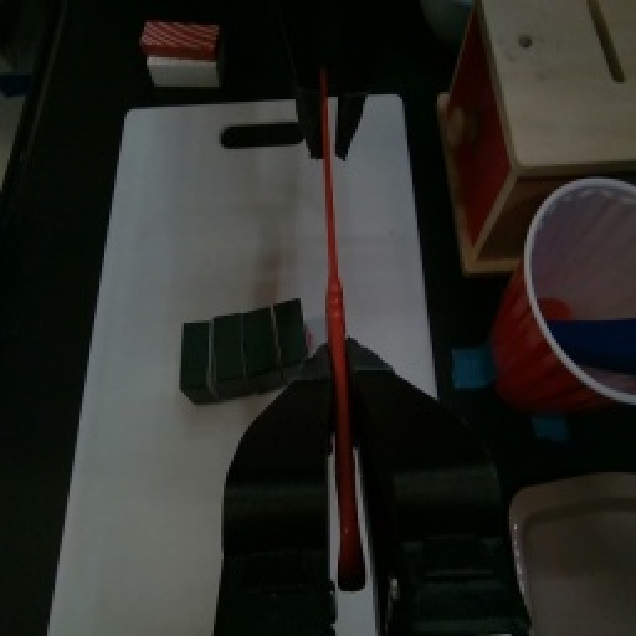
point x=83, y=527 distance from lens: 27 centimetres
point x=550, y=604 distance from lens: 24 centimetres
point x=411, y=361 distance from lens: 29 centimetres
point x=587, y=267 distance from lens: 25 centimetres
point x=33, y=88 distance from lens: 37 centimetres
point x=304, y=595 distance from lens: 7 centimetres
